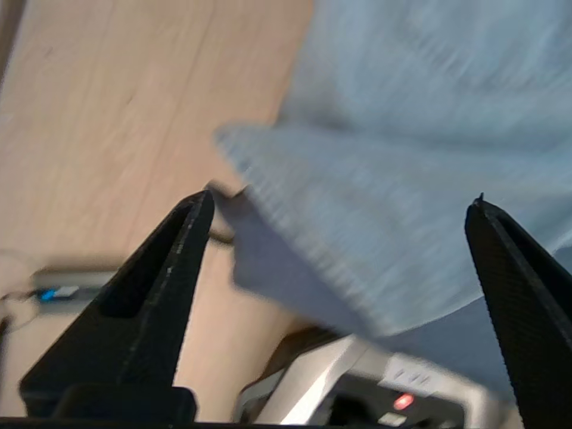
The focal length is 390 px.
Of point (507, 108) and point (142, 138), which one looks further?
point (142, 138)

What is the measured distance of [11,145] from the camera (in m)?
0.99

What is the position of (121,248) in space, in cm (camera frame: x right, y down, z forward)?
(-42.6, 9.0, 102.7)

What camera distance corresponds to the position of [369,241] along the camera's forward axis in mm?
337

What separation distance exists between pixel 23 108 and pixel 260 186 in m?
0.91

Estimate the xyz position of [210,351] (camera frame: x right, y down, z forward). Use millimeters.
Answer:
(-182, 333, 940)

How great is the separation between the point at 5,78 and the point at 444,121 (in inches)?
41.90

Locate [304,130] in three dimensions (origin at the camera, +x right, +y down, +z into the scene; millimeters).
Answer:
(16, -72, 332)

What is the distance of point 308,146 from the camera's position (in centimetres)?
33.3

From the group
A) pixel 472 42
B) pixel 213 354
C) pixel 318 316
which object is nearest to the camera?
pixel 472 42

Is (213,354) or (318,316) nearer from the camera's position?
(318,316)

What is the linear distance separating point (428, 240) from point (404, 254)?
2.4 cm

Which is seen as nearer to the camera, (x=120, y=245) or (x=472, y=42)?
(x=472, y=42)

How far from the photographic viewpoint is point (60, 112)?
0.97m

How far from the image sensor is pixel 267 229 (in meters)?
0.37

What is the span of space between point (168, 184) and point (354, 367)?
0.61 meters

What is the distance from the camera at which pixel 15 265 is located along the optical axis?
1.05 metres

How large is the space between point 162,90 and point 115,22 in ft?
0.52

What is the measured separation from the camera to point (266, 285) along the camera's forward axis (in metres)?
0.39

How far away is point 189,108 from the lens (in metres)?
0.86

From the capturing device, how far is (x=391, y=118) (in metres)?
0.32

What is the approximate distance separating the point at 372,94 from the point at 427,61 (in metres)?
0.05

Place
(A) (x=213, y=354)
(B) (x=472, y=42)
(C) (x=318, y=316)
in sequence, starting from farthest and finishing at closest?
(A) (x=213, y=354) > (C) (x=318, y=316) > (B) (x=472, y=42)
